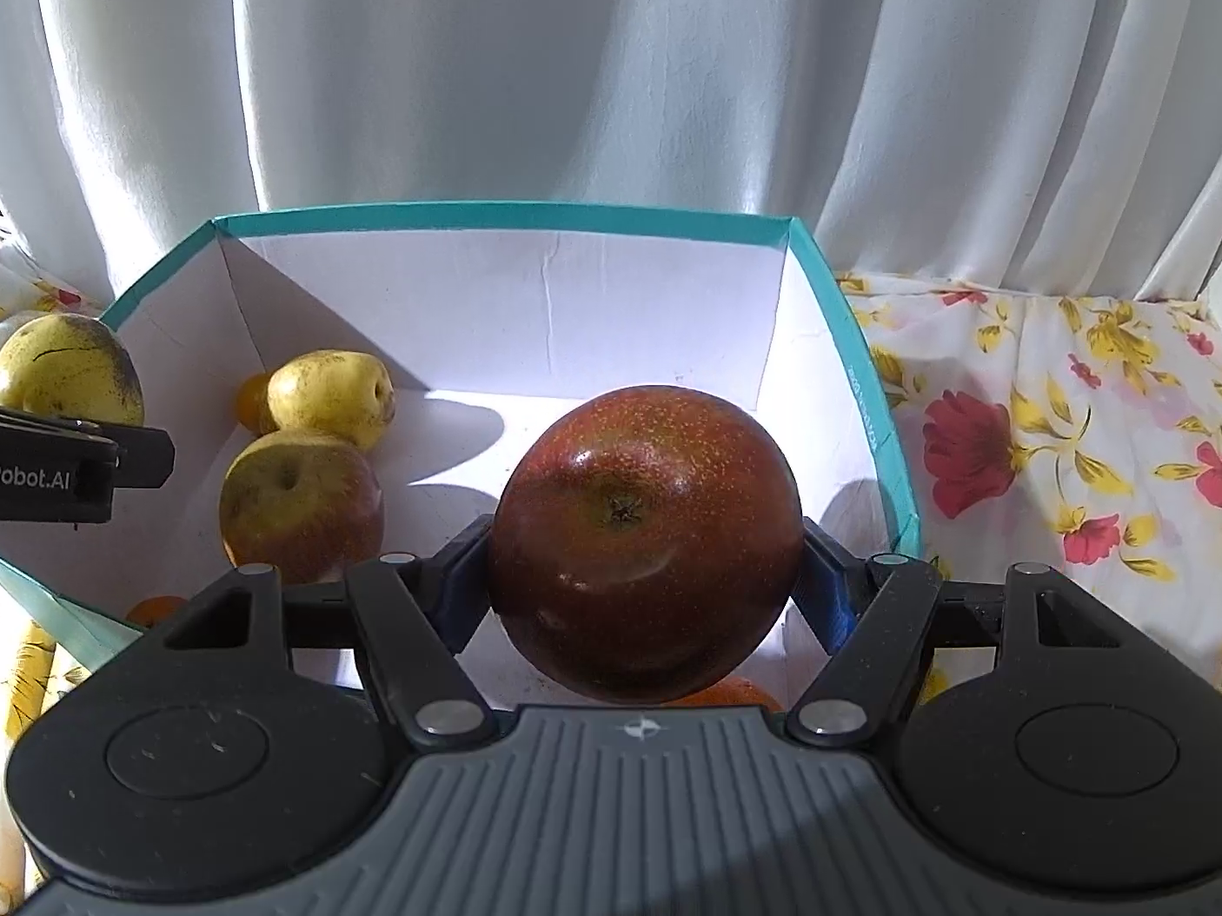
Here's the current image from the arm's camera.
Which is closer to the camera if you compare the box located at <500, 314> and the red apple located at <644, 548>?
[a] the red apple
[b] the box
[a] the red apple
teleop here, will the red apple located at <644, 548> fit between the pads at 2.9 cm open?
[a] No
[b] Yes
[a] No
